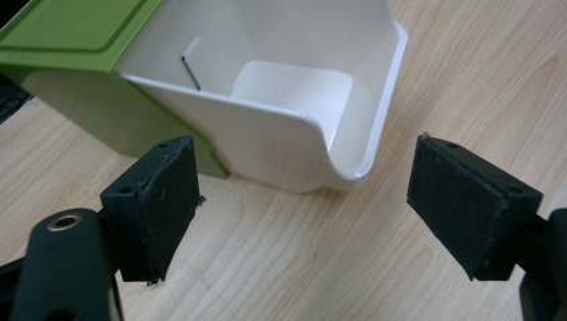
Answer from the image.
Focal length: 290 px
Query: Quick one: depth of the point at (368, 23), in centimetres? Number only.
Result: 23.1
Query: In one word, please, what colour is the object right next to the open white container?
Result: Green
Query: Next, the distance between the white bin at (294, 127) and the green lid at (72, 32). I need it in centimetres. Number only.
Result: 14.5
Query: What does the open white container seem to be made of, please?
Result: Smooth, glossy plastic
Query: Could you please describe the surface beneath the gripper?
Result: It is a light surface with a wood-grain pattern.
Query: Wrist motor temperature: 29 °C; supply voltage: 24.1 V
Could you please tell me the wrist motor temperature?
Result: The wrist motor temperature is 29 °C.
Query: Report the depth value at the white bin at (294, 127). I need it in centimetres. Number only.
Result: 14.1
